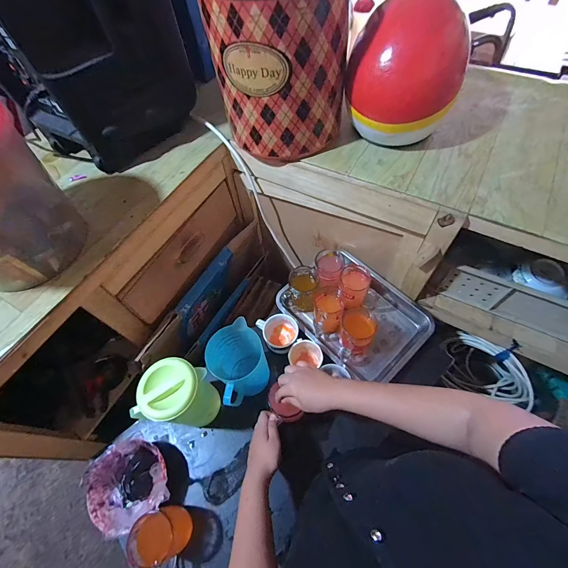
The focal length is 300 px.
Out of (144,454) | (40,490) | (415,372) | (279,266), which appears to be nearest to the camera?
(144,454)

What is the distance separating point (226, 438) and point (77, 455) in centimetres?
35.0

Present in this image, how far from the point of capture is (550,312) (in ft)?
2.36

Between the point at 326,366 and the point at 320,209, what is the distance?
392 mm

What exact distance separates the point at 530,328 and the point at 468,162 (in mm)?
469

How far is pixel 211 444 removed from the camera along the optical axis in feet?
2.22

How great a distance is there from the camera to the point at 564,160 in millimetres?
627

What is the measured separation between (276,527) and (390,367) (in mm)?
403

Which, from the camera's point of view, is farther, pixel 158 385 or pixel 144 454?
pixel 144 454

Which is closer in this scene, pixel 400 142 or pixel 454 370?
pixel 400 142

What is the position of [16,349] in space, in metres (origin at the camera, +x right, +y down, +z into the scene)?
(-0.460, 0.113, 0.516)

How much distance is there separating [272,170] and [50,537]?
160.4cm

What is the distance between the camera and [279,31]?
1.576ft

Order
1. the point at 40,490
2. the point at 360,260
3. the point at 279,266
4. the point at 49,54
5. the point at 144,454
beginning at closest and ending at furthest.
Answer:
the point at 49,54 < the point at 144,454 < the point at 360,260 < the point at 279,266 < the point at 40,490

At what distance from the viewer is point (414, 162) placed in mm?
648

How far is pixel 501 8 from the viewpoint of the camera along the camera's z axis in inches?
43.06

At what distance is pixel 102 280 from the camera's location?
1.971ft

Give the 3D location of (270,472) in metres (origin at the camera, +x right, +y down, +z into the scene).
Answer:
(-0.022, 0.322, 0.513)

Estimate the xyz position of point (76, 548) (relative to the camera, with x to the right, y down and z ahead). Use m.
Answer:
(-0.809, 1.035, 1.172)

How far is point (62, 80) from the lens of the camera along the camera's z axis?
54.8 centimetres

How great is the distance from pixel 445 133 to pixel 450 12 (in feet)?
0.73

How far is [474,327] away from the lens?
81.6cm
